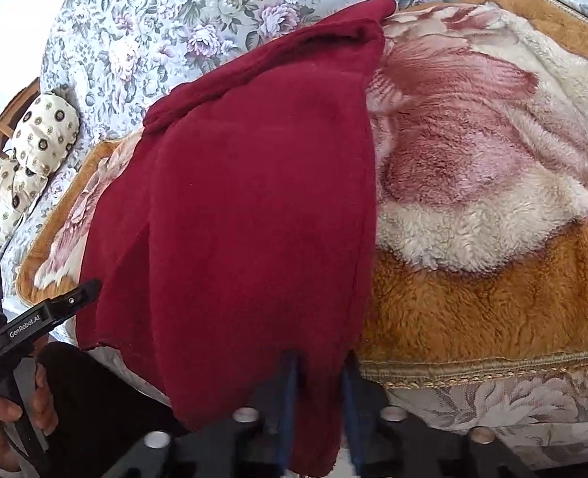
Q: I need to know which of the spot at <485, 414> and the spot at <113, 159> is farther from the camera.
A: the spot at <113, 159>
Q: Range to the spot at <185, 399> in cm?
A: 11.7 centimeters
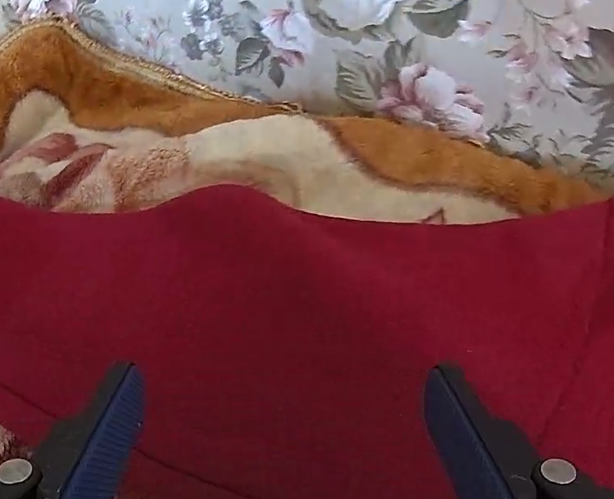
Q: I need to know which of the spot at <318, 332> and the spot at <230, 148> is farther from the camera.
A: the spot at <230, 148>
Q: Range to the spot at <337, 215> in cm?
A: 23.9 centimeters
